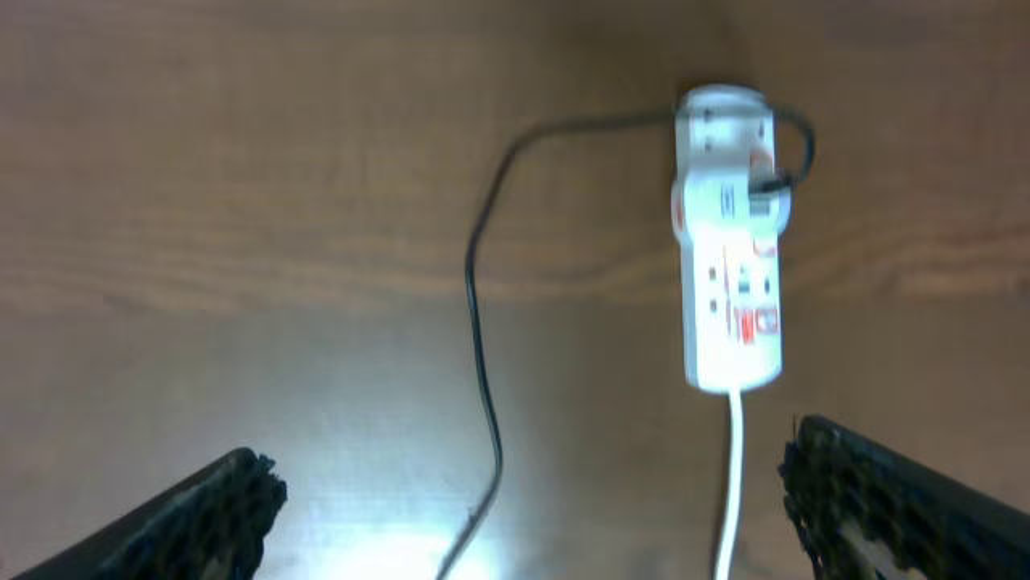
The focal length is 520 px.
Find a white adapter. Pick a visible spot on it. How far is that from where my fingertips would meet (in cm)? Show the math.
Where the fingertips would meet: at (509, 479), depth: about 9.5 cm
White adapter: at (731, 216), depth: about 32.7 cm
Ahead = object depth - fingertip depth = 32.7 - 9.5 = 23.2 cm
Right of the fingertips: about 13.9 cm
Down from the fingertips: about -7.9 cm
Straight-line distance = sqrt(ahead^2 + right^2 + down^2) = sqrt(23.2^2 + 13.9^2 + (-7.9)^2) = 28.2 cm
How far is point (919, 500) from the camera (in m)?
0.063
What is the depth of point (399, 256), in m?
0.372
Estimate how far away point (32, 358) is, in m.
0.356
